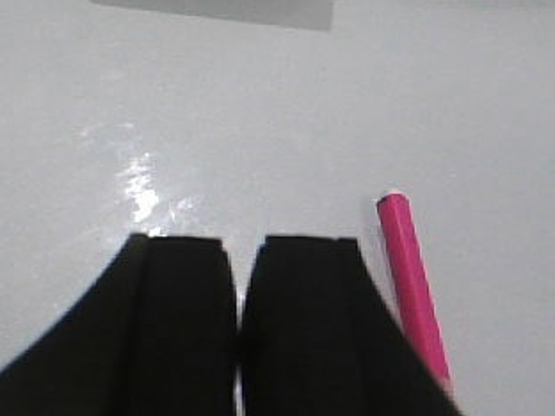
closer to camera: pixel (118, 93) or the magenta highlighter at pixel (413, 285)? the magenta highlighter at pixel (413, 285)
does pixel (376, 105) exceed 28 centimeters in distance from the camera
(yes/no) yes
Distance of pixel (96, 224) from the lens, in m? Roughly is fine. 0.43 meters
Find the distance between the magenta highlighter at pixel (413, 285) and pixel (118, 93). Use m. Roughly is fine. 0.19 meters
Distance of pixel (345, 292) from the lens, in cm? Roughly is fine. 10 centimeters
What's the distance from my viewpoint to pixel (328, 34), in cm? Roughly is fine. 51 centimeters
